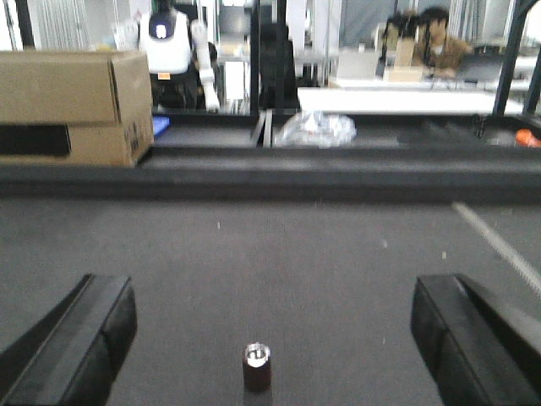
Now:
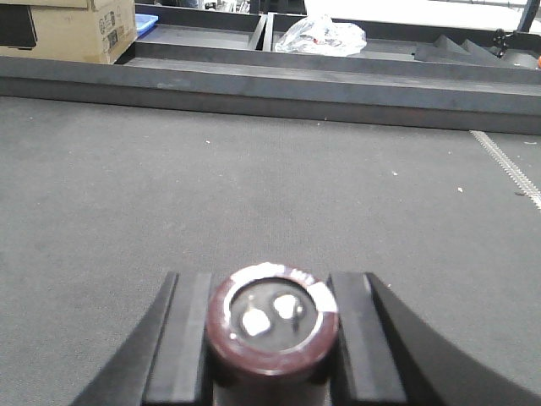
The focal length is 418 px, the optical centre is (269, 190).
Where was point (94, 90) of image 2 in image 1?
[119, 187]
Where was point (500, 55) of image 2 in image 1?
[479, 136]
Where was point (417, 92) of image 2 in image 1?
[398, 173]
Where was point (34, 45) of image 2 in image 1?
[68, 154]
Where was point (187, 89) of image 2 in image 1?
[199, 182]
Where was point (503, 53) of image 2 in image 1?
[482, 134]
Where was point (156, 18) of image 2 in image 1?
[168, 119]
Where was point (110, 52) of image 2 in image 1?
[132, 156]
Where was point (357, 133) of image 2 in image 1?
[350, 211]
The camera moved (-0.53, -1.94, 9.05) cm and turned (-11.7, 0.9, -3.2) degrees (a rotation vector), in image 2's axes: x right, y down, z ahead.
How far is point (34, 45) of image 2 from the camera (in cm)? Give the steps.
Match in image 1: (68, 154)
Lens distortion: small
Without the rotation = (68, 154) rotated by (11.7, -0.9, 3.2) degrees = (56, 52)
Parallax in x = 56 - 34 = 22 px
Pixels from centre = 56 - 269 = -213 px
Depth = (focal length × move right - pixels from centre × move ahead) / parallax = (418 × (-0.53) - (-213) × 9.05) / 22 = (-221.54 - (-1927.65)) / 22 = 1706.11 / 22 = 77.6 cm
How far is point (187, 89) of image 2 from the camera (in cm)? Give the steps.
Match in image 1: (199, 182)
Lens distortion: small
Without the rotation = (199, 182) rotated by (11.7, -0.9, 3.2) degrees = (193, 91)
Parallax in x = 193 - 187 = 6 px, too small to triangulate
Depth ≈ 75.6 cm
